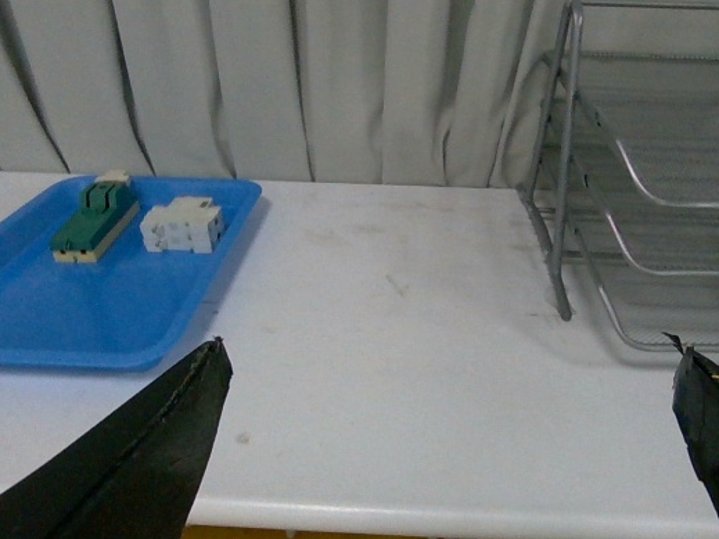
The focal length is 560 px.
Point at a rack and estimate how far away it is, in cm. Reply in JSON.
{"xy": [561, 166], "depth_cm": 53.7}
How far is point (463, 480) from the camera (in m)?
0.372
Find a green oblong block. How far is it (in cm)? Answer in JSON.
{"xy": [94, 221], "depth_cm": 59.4}
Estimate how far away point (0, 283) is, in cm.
55.2
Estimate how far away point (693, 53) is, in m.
0.631
